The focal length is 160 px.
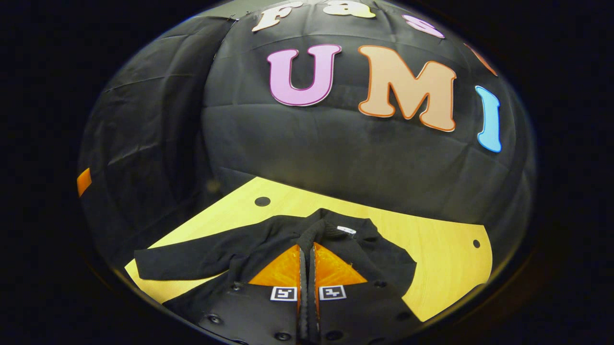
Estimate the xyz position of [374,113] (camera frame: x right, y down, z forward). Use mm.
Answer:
(240, -280, 441)

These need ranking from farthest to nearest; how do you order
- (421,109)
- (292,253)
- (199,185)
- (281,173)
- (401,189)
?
(199,185) → (281,173) → (401,189) → (421,109) → (292,253)

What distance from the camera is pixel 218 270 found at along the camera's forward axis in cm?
25.4

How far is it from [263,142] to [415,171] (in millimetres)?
636

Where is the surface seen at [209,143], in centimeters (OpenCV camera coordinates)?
(-56.6, -30.3, 80.8)

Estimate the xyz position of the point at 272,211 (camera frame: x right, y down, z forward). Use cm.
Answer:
(-9.8, 8.4, 48.8)

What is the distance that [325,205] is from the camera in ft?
1.748

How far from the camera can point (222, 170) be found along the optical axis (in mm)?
882

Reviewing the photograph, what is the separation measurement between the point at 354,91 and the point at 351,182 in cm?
39.2

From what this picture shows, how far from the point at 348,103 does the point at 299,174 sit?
0.389m

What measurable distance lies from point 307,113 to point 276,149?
22.6cm

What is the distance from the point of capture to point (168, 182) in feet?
2.094

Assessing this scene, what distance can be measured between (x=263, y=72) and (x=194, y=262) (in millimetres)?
759

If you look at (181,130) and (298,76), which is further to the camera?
(181,130)

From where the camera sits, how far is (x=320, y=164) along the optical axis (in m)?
0.625

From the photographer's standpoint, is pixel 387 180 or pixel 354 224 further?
pixel 387 180

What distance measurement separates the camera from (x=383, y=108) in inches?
16.45

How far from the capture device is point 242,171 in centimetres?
81.8

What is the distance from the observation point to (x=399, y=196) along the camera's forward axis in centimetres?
54.8

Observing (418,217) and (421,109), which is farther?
(418,217)

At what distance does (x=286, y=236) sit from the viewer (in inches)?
14.42

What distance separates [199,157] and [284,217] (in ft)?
2.568

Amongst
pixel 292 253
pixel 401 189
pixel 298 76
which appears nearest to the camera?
pixel 292 253
